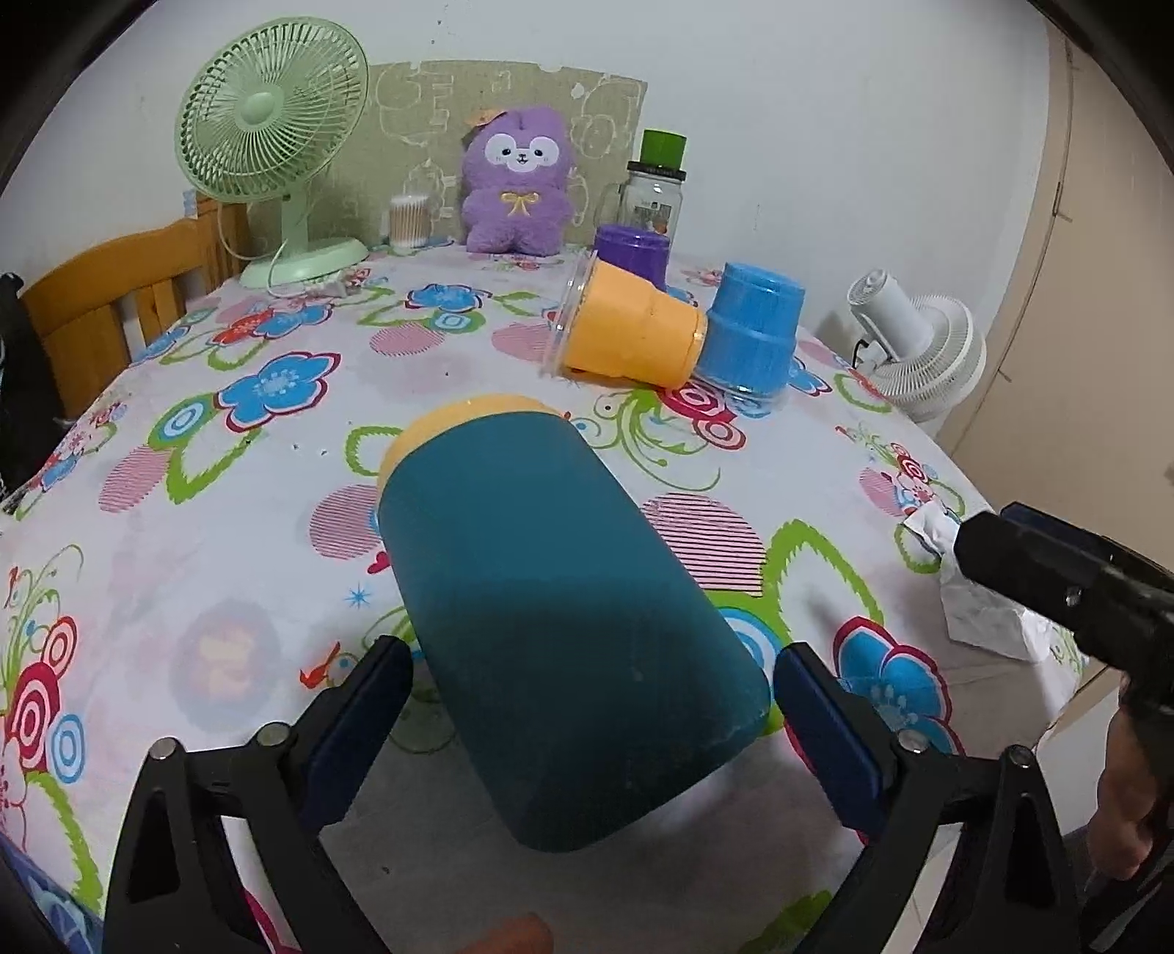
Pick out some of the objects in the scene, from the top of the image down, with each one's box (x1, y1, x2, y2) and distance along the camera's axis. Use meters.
- purple plush toy: [462, 106, 573, 256], 0.421 m
- glass jar: [617, 161, 686, 241], 0.443 m
- cotton swab container: [388, 194, 431, 250], 0.467 m
- purple plastic cup: [594, 225, 671, 291], 0.267 m
- orange plastic cup: [543, 253, 707, 389], 0.220 m
- blue plastic cup: [695, 263, 805, 398], 0.243 m
- white fan: [847, 269, 986, 423], 0.584 m

